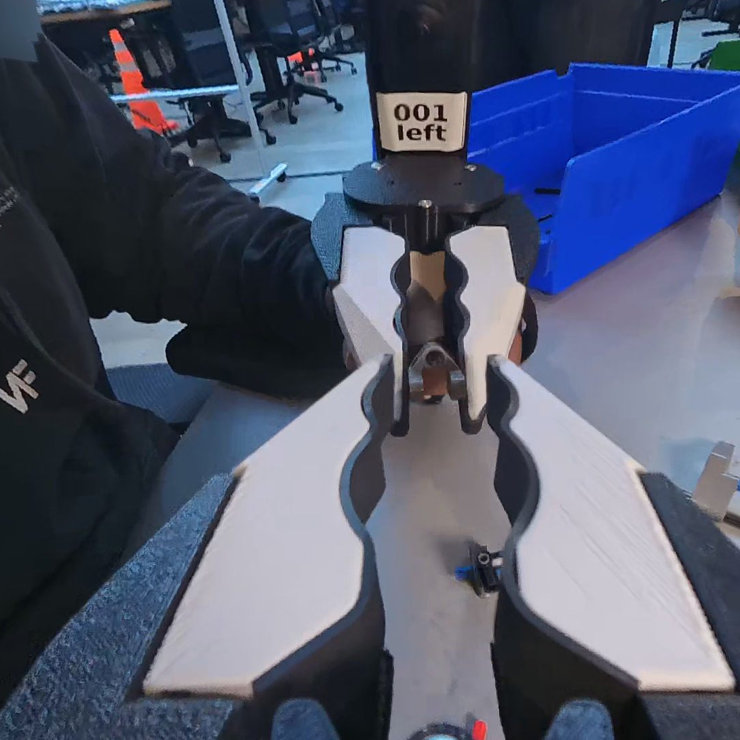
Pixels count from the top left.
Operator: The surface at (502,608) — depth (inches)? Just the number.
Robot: 2.8
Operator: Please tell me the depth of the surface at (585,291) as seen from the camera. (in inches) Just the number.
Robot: 16.2
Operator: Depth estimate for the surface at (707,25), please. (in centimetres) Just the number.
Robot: 388.0
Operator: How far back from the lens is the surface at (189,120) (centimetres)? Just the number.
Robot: 402.0
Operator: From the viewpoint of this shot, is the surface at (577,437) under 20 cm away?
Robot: yes
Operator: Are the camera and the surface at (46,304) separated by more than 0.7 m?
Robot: no
